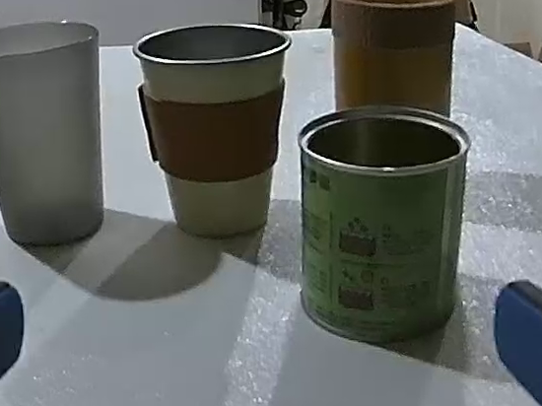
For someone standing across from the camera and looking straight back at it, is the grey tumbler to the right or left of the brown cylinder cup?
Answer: right
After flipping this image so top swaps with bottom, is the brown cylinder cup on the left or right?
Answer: right
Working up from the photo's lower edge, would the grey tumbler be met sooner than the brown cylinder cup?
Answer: yes
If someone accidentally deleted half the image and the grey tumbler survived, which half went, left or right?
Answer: right
